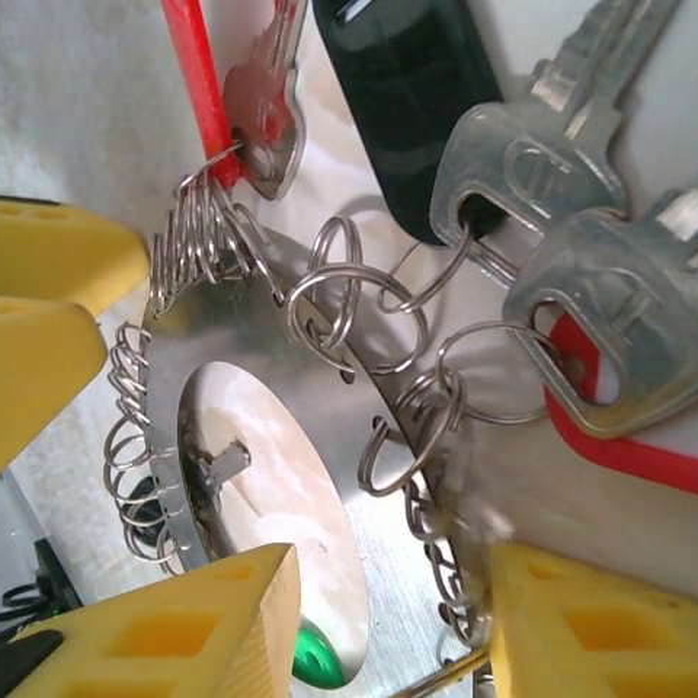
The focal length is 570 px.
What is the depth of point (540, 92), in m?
0.07
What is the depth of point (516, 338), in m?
0.08
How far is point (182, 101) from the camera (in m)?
0.14
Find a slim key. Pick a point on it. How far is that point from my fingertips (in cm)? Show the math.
Where the fingertips would meet: at (392, 571), depth ≈ 9.3 cm
Slim key: at (263, 112), depth ≈ 11.1 cm
Forward = object depth − fingertip depth = 11.1 − 9.3 = 1.8 cm
Right of the fingertips ≈ -2.5 cm
Down from the fingertips ≈ -8.3 cm
Total distance = √(forward² + right² + down²) = √(1.8² + (-2.5)² + (-8.3)²) = 8.9 cm
